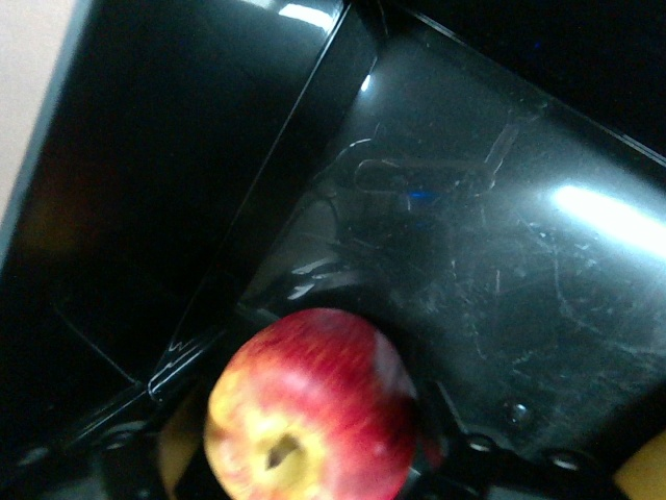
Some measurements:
What's the distance to the glossy box floor at [500, 261] from the camera position?
A. 0.160 meters
B. 0.472 meters
C. 0.275 meters
=> A
Between pixel [432, 141] and the red apple at [312, 406], which is nearer the lens?
A. the red apple at [312, 406]
B. pixel [432, 141]
=> A
Depth reading at pixel [258, 459]?
A. 0.069 meters
B. 0.123 meters
=> B
